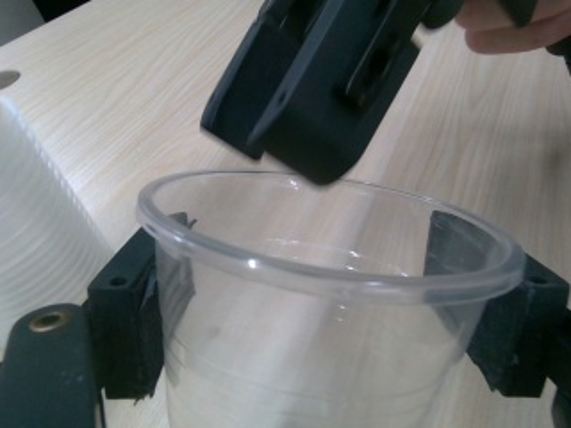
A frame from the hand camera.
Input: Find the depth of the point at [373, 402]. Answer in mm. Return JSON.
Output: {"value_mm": 65}
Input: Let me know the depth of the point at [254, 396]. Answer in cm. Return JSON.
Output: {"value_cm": 6.5}
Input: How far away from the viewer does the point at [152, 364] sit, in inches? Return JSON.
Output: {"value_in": 2.9}
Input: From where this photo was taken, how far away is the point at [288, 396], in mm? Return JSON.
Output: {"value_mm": 63}
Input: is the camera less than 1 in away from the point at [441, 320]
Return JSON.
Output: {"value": false}
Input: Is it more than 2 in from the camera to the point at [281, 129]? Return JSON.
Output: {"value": true}
